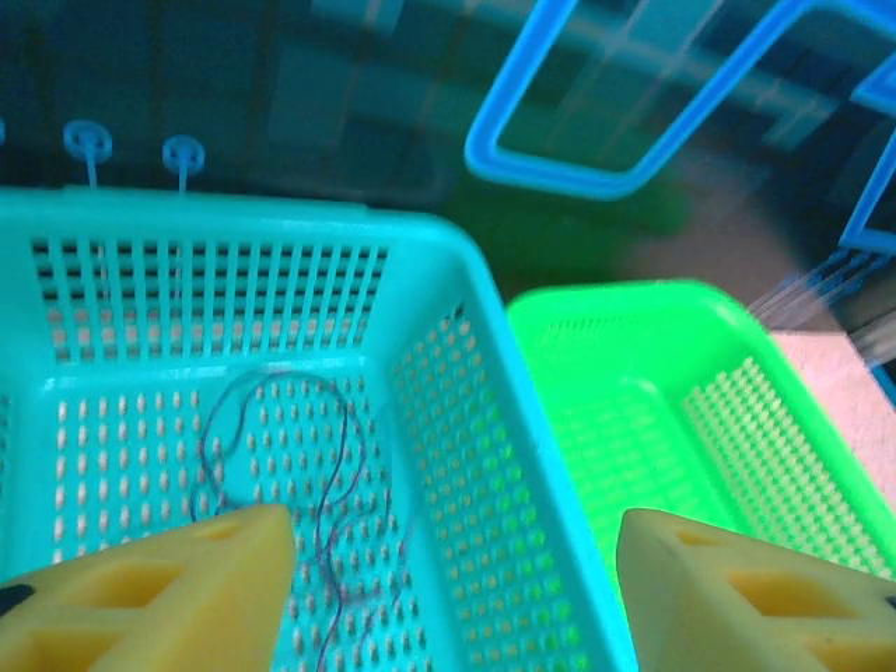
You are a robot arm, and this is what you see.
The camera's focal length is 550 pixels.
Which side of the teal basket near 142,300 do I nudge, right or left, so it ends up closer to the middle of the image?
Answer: left
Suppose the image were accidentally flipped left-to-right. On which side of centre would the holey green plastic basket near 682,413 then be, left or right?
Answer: left
